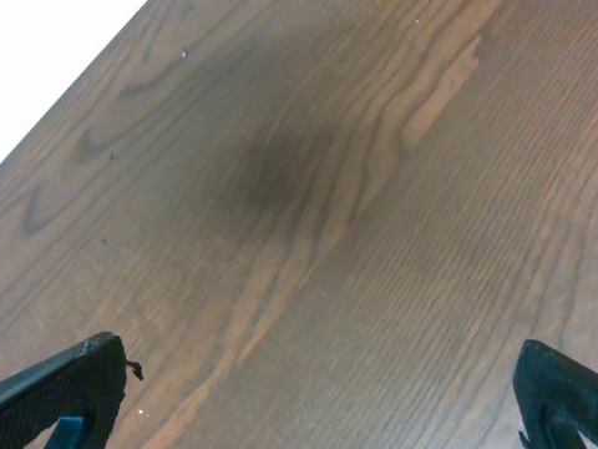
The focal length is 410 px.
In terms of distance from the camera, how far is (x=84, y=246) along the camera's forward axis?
1.285 feet

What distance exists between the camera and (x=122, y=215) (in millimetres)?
390

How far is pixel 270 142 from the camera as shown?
0.371m

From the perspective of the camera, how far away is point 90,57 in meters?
0.451

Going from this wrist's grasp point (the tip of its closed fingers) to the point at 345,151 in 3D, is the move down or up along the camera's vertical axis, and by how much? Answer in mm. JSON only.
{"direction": "up", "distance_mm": 98}

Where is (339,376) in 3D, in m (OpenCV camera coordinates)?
(0.031, 0.113, 0.301)

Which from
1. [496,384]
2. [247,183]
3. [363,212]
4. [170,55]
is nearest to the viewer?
[496,384]

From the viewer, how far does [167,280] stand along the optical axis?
0.360 m

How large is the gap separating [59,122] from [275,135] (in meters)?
0.250

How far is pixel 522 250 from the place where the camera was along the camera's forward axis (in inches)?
11.49

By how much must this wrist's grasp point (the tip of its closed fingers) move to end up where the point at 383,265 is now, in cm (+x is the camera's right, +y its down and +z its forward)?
(6.2, -0.3, 22.0)

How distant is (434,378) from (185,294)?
0.211 meters

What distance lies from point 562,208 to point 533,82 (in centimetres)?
11.0

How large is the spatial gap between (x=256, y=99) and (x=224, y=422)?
28.3 cm

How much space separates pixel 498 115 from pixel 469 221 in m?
0.095

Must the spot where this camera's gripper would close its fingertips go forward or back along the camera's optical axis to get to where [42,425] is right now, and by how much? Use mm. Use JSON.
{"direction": "back", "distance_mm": 24}

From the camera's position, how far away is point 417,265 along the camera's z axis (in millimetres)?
308

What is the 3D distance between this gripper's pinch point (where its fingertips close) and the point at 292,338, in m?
0.230

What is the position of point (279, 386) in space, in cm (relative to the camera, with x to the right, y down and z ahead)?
(-1.4, 12.4, 31.0)

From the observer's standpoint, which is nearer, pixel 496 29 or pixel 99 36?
pixel 496 29

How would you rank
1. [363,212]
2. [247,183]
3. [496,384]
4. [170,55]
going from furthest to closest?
[170,55] → [247,183] → [363,212] → [496,384]

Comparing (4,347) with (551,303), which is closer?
(551,303)

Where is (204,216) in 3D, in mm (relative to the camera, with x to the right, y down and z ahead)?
(-84, -7, 368)

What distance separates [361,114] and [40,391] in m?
0.327

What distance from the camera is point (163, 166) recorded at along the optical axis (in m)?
0.393

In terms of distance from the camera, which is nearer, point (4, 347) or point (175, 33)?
point (4, 347)

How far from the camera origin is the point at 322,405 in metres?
0.299
